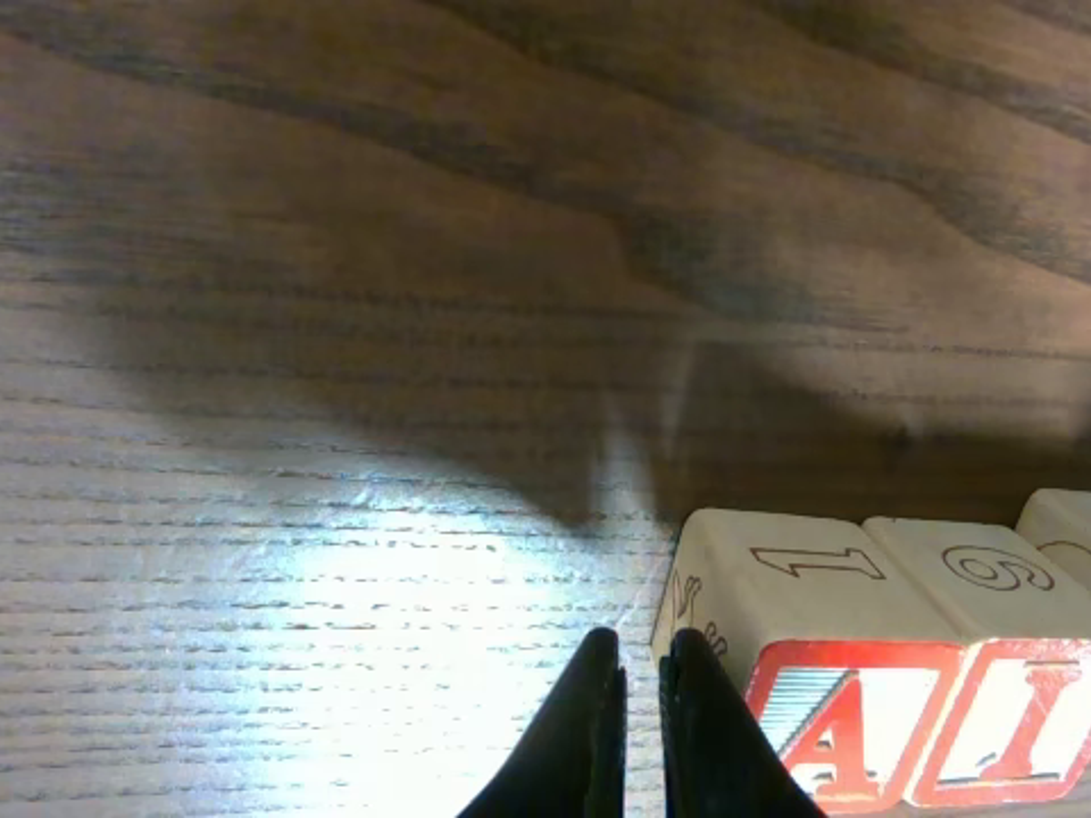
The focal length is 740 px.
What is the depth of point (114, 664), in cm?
10.0
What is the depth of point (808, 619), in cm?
9.0
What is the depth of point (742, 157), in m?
0.092
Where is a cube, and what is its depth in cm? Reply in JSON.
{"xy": [830, 637], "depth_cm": 8.8}
